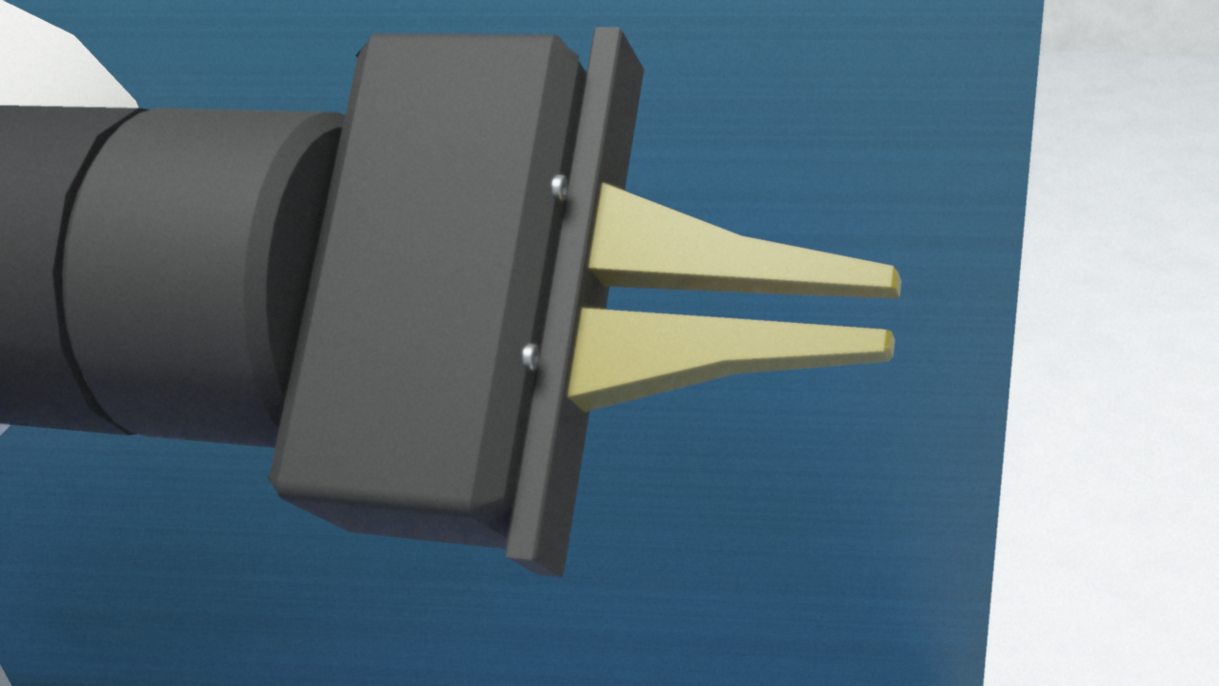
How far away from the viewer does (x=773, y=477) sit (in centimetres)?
68.0

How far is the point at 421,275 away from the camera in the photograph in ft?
1.064

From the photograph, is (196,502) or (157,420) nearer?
(157,420)

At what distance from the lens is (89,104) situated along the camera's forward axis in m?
0.395

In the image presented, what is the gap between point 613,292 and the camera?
2.122 feet

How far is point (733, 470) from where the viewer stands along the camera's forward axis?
26.80 inches

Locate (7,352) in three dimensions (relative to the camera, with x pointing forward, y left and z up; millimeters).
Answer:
(340, 120, -2)

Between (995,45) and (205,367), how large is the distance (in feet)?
1.137

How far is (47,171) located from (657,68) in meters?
0.298

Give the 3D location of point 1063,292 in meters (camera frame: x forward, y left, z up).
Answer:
(2.340, -0.623, 0.070)

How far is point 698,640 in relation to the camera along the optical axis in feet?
2.383

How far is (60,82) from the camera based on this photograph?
391 mm

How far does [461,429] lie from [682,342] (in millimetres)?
44

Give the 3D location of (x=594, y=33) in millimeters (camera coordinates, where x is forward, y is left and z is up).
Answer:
(341, 3, 62)

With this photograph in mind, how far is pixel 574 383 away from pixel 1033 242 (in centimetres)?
224.4

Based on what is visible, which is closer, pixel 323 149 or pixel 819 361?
pixel 819 361

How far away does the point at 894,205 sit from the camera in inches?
24.22

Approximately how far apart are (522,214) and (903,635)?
0.439m

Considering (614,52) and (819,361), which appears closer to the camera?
(819,361)

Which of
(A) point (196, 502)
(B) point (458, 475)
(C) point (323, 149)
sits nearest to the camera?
(B) point (458, 475)

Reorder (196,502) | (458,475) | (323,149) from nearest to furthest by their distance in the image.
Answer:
(458,475) < (323,149) < (196,502)

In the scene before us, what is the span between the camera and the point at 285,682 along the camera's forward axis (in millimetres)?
766

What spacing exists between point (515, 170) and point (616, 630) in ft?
1.419
